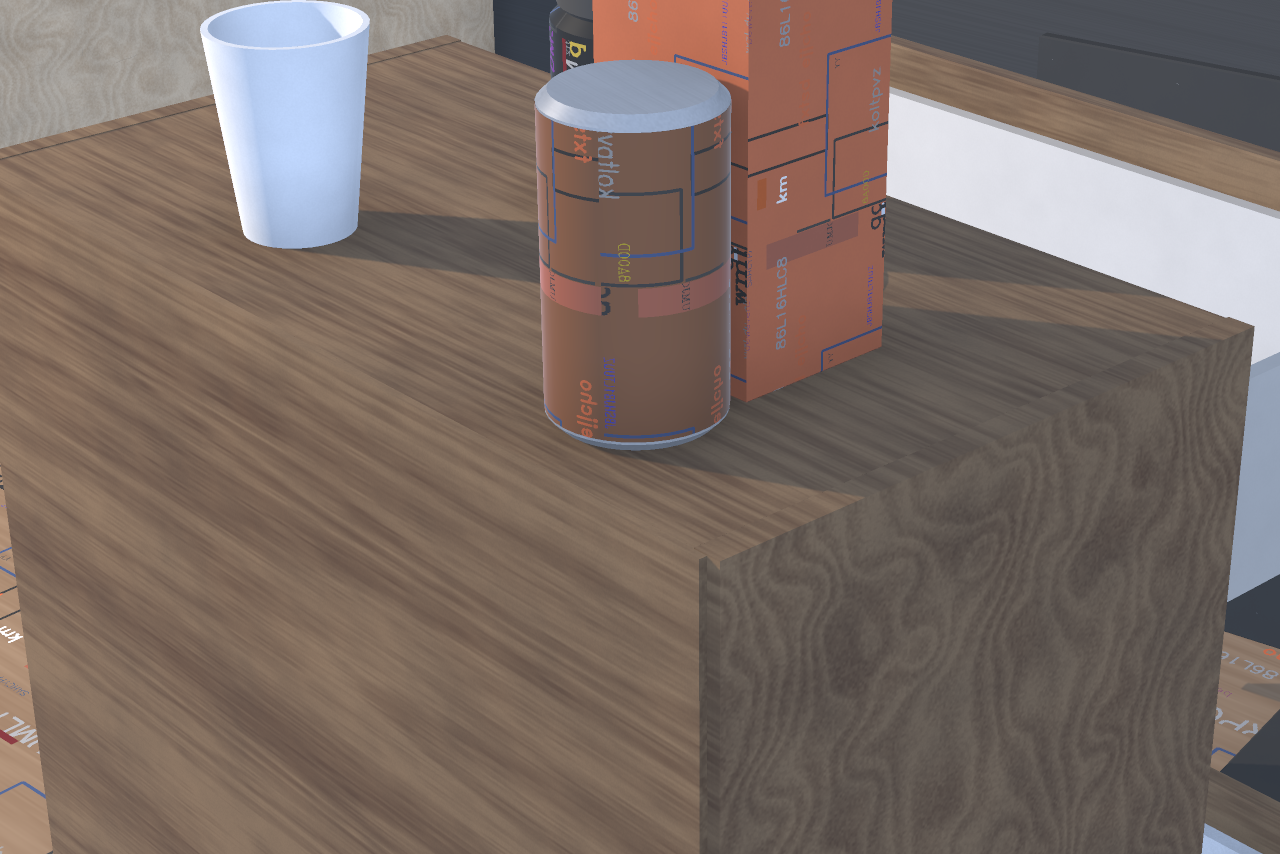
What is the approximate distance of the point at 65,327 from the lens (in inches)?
44.14

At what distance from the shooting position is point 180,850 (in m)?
1.194

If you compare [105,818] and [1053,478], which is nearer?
[1053,478]

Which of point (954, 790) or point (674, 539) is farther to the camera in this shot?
point (954, 790)

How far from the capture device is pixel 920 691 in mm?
907

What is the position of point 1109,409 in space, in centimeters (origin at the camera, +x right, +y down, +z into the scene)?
(17.0, -0.6, 92.8)

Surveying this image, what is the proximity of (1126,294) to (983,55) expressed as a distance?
1.144 m

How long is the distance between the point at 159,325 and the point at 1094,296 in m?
0.379

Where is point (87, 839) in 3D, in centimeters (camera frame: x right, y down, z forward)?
(-27.6, 20.6, 127.8)

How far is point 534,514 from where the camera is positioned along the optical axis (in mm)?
880

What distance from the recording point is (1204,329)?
972mm

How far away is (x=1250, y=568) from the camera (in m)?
1.070

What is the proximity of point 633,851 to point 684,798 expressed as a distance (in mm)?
45

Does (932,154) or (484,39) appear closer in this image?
(932,154)

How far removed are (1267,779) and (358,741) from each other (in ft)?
2.087

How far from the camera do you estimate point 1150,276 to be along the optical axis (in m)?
1.249

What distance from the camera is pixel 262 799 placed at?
1.111m
